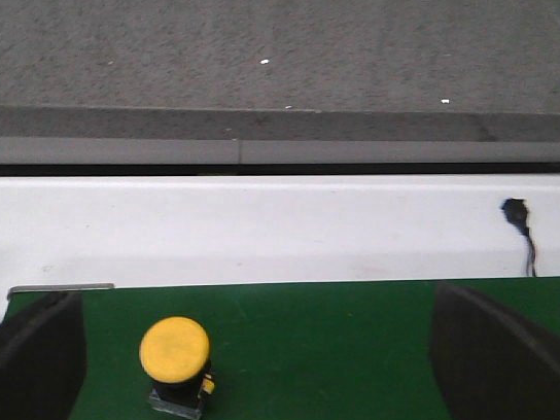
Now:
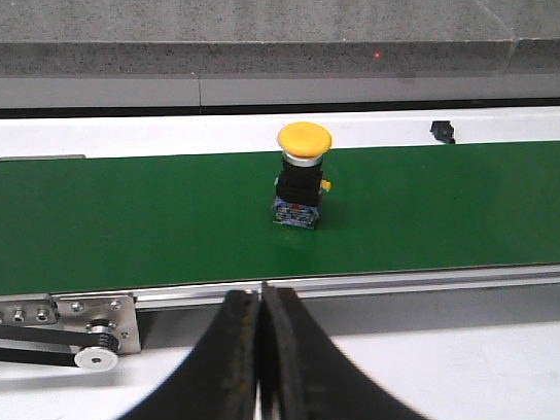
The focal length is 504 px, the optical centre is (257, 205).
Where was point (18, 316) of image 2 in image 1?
out of view
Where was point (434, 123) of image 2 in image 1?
[508, 201]
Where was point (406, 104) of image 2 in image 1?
[475, 167]
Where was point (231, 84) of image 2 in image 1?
[276, 146]
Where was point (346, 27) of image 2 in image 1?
[416, 86]
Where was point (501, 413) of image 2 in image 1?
out of view
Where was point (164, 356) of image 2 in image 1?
out of view
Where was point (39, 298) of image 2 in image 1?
out of view
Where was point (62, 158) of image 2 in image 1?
[89, 285]
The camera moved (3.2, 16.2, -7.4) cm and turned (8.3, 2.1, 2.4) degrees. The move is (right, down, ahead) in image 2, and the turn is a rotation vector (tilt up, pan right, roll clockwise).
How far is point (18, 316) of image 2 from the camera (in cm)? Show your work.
In image 1: out of view, so can't triangulate
Depth by eye ≈ 32.8 cm
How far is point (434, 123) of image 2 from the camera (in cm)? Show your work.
In image 1: (508, 201)
Lens distortion: small
Corrected for the turn = (508, 201) rotated by (-8.3, -2.1, -2.4) degrees = (488, 264)
Parallax in y = 264 - 123 = 141 px
Pixels from centre = 264 - 205 = 59 px
Depth = (focal length · move down - pixels from centre · move ahead) / parallax = (504 · 16.2 - 59 · (-7.4)) / 141 = (8164.8 - (-436.6)) / 141 = 8601.4 / 141 = 61.0 cm
